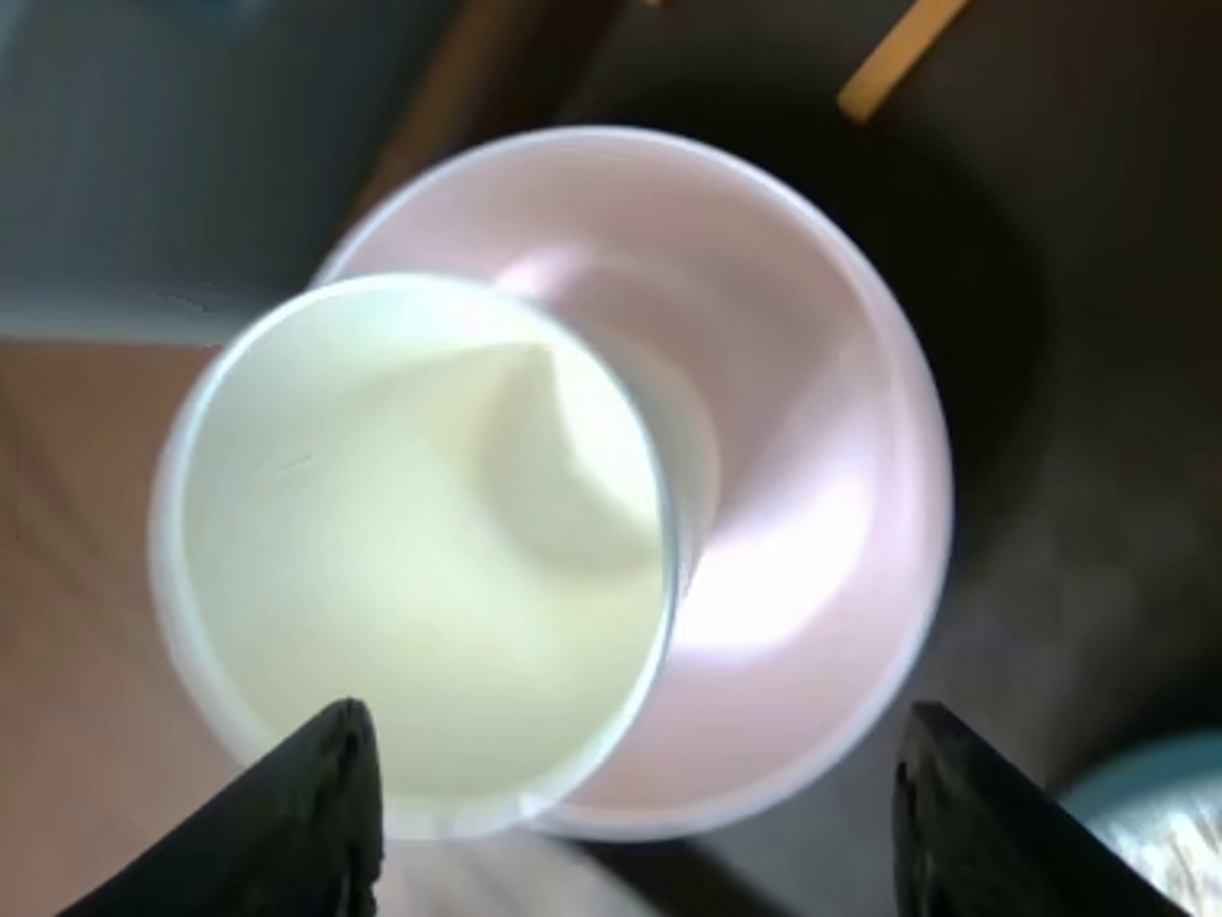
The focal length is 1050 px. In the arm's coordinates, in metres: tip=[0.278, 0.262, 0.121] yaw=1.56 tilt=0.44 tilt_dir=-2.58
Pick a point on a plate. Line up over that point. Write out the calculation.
Plate: pixel (622, 223)
Spot straight below the gripper: (767, 561)
Error right in the image ≈ -0.026 m
Error up in the image ≈ 0.063 m
Image right, in the arm's axes = (cos(yaw), sin(yaw)) = (cos(1.56), sin(1.56)) = (0.011, 1.000)
Image up, in the arm's axes = (-sin(yaw), cos(yaw)) = (-1.000, 0.011)
Move = error right · image right + error up · image up = -0.026 · (0.011, 1.000) + 0.063 · (-1.000, 0.011) = (-0.063, -0.025) m
Target = tip + move = (0.278, 0.262) + (-0.063, -0.025) = (0.215, 0.237) m
Distance to move = √((-0.063)² + (-0.025)²) = 0.068 m
Already lined up (within 0.02 m)? 0.068 ≥ 0.02, so no
